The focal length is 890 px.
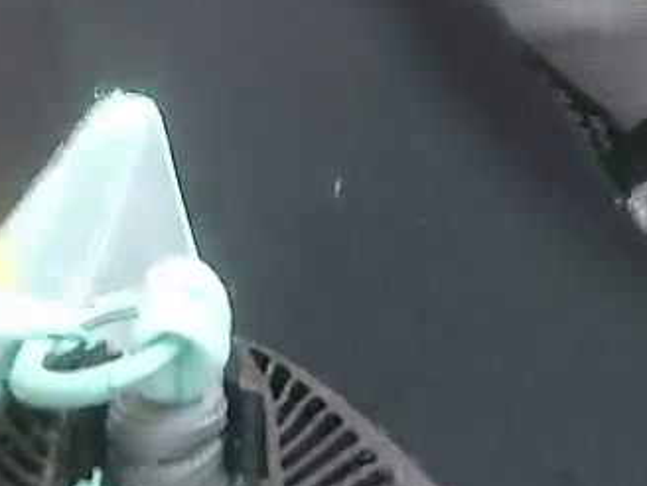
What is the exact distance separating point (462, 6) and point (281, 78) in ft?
0.491

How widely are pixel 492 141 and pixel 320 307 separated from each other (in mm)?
161

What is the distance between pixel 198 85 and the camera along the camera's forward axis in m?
0.424

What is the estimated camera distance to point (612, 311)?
0.471m

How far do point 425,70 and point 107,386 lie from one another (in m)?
0.417

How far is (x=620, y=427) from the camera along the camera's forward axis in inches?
17.15

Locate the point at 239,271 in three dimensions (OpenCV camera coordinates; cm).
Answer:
(-3.6, 1.2, 38.3)

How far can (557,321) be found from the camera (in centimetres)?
45.1

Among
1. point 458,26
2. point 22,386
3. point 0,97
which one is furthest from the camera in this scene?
point 458,26

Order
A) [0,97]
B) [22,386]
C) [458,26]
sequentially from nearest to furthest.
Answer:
[22,386], [0,97], [458,26]

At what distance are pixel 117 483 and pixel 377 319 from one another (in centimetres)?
29.1

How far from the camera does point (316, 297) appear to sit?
39.5cm

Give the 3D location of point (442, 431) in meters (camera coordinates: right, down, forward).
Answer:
(0.050, 0.080, 0.390)

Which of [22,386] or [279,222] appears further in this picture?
[279,222]

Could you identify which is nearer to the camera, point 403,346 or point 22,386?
point 22,386

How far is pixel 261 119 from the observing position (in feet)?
1.413

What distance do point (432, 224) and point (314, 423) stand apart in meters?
0.344

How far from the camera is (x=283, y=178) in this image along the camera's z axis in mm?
419

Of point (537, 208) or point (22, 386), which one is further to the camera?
point (537, 208)

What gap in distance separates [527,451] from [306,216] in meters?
0.142

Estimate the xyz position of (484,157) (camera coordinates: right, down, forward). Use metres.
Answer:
(0.085, -0.046, 0.486)

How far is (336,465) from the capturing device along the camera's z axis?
0.335ft

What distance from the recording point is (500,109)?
0.512m
